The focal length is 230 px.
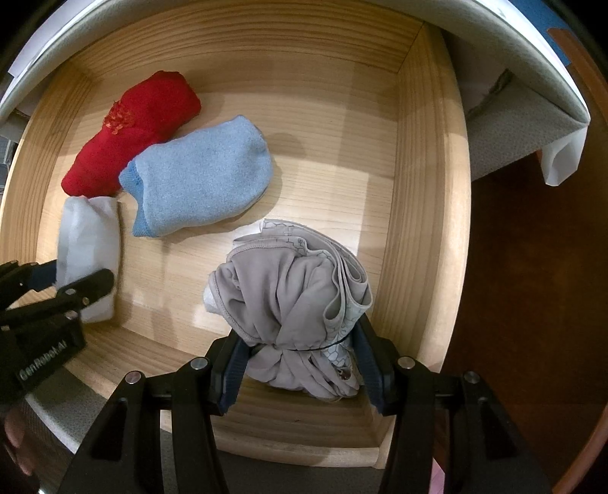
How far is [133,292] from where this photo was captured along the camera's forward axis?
0.486ft

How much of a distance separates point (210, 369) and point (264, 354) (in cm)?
3.0

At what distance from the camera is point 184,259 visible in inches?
5.92

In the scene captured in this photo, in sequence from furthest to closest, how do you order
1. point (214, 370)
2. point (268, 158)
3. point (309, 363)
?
1. point (268, 158)
2. point (309, 363)
3. point (214, 370)

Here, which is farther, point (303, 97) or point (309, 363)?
point (303, 97)

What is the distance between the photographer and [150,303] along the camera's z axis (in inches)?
5.84

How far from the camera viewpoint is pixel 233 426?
87 millimetres

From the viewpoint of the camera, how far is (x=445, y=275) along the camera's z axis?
80mm

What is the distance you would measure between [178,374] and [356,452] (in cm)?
8.6

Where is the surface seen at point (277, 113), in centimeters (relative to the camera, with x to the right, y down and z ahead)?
(-2.0, -11.0, 15.4)

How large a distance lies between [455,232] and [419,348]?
0.05 m

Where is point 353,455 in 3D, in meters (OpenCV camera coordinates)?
(0.023, 0.091, 0.078)

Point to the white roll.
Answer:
[89,232]

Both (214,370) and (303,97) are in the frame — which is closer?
(214,370)

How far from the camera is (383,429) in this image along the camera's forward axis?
0.284ft

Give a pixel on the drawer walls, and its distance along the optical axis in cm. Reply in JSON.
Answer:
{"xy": [418, 190], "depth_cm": 11.1}

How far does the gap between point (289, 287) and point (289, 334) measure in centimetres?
1.9

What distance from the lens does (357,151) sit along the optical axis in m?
0.15

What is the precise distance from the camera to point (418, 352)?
84mm
